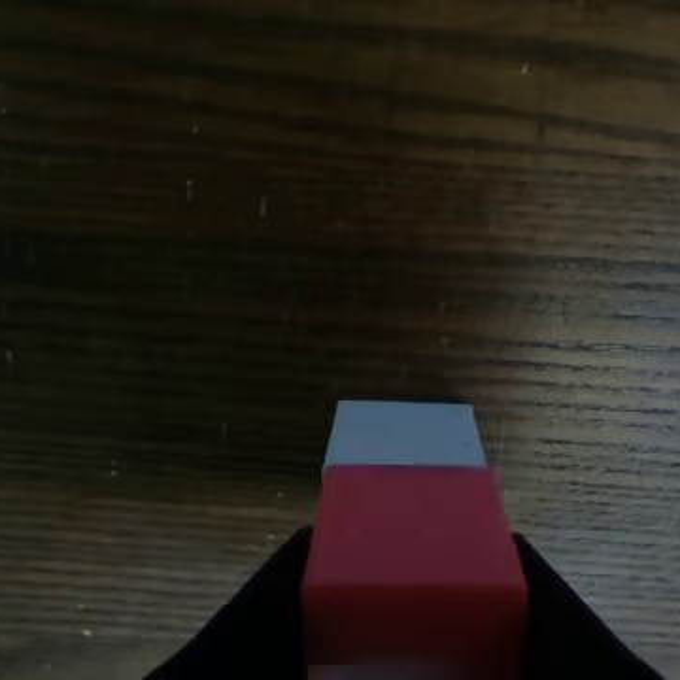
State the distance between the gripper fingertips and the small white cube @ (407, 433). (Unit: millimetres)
21 mm from the fingertips.
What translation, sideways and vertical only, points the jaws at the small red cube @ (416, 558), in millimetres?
Just 3 mm to the right and 19 mm up.
